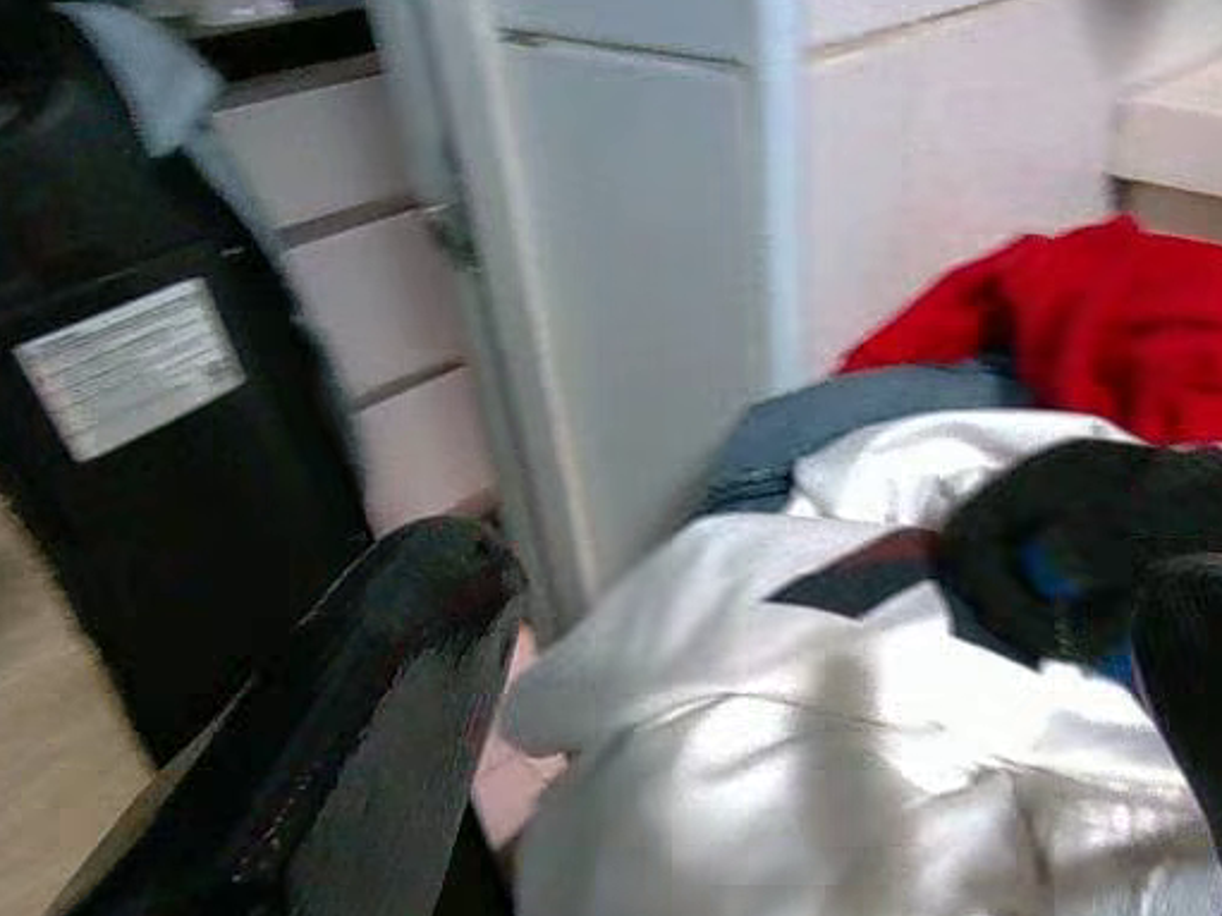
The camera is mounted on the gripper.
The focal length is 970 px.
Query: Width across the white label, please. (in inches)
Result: 1.8
